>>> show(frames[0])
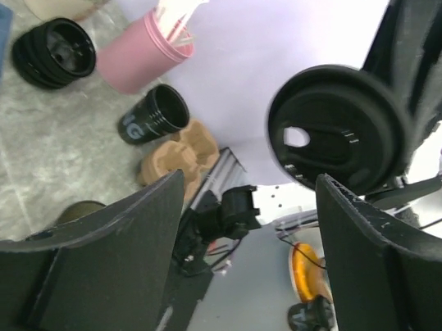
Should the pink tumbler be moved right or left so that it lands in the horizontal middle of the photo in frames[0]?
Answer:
right
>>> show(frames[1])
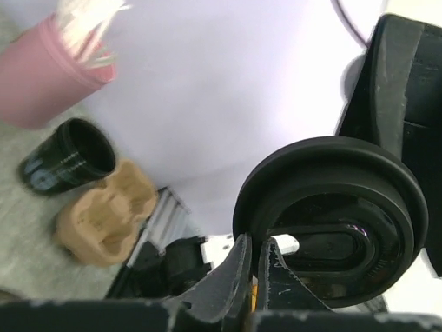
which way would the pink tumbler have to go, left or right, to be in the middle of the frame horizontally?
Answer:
right
